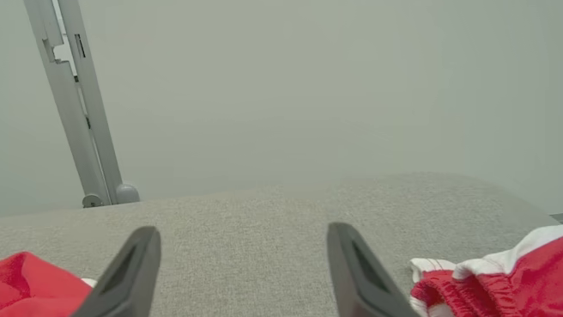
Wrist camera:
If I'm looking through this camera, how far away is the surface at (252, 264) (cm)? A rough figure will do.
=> About 32 centimetres.
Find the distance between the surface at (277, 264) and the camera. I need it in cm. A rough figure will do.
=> About 32 centimetres.
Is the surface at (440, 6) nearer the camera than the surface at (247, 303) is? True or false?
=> False.
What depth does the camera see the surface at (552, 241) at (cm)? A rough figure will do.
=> About 26 centimetres.
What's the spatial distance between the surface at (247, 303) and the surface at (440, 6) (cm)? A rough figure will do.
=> About 61 centimetres.
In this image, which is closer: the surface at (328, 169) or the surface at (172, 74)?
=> The surface at (172, 74).
